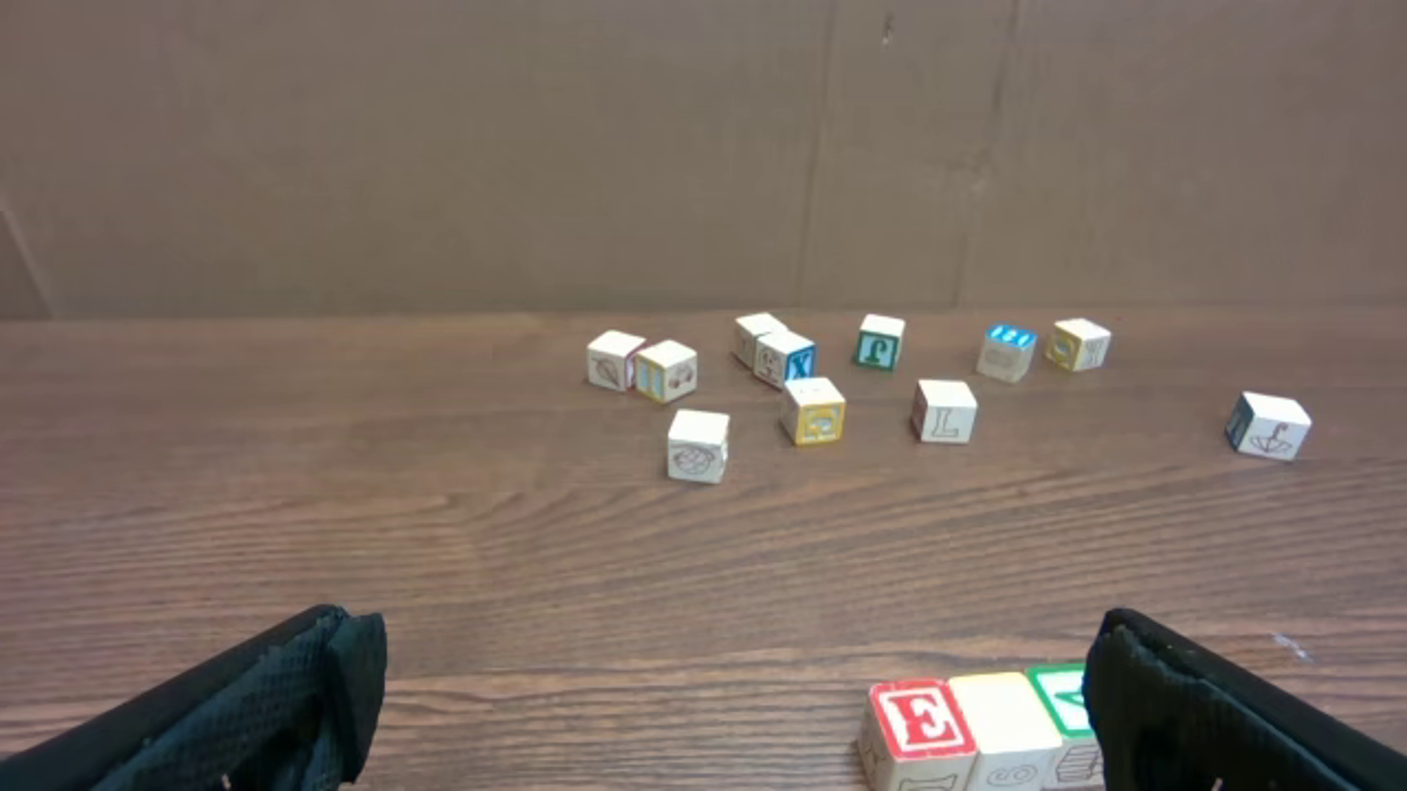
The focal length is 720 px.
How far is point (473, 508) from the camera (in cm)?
38.2
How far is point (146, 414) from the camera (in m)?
0.454
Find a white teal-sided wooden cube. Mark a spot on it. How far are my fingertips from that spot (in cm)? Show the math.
Where the fingertips would meet: pixel (698, 650), depth ≈ 9.5 cm
White teal-sided wooden cube: pixel (1267, 427), depth ≈ 43.8 cm
Forward = object depth - fingertip depth = 43.8 - 9.5 = 34.3 cm
Right of the fingertips ≈ 34.9 cm
Down from the fingertips ≈ -1.5 cm
Total distance = √(forward² + right² + down²) = √(34.3² + 34.9² + (-1.5)²) = 49.0 cm
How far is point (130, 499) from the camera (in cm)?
37.9
